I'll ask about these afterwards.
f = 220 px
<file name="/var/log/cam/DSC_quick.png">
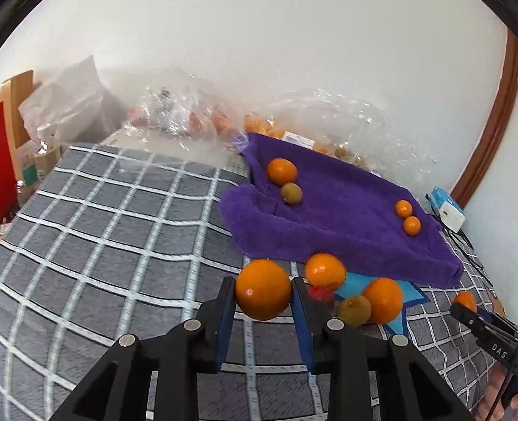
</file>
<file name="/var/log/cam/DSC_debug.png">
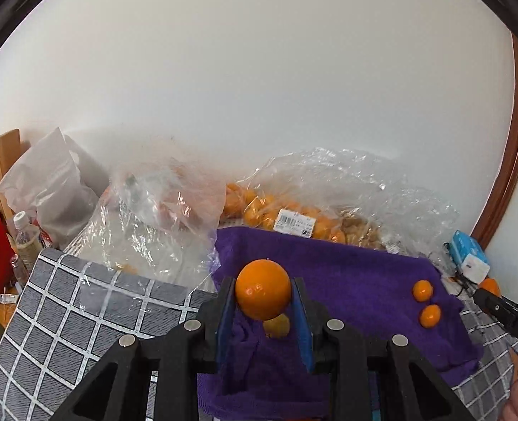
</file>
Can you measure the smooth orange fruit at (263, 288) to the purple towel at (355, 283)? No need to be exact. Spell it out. Twenty-two centimetres
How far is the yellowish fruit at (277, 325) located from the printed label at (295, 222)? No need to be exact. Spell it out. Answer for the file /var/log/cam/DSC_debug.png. Seventeen centimetres
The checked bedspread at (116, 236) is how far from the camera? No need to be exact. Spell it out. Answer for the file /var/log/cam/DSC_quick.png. Fifteen centimetres
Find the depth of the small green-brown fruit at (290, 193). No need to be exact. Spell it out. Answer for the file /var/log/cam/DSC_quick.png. Twenty-four centimetres
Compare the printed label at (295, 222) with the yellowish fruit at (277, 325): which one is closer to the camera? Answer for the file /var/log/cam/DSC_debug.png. The yellowish fruit
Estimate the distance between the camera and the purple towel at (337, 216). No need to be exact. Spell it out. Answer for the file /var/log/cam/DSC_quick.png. Twenty-seven centimetres
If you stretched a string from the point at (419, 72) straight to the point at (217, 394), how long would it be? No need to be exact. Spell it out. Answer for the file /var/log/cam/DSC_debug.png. Fifty-six centimetres
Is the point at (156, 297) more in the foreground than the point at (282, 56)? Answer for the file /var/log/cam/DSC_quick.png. Yes
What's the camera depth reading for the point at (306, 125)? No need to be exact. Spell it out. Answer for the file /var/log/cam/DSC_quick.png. Forty-one centimetres
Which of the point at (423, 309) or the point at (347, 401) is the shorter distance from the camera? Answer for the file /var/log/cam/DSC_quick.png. The point at (347, 401)
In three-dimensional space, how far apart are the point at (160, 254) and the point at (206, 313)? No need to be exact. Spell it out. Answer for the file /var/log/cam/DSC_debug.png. Seventeen centimetres
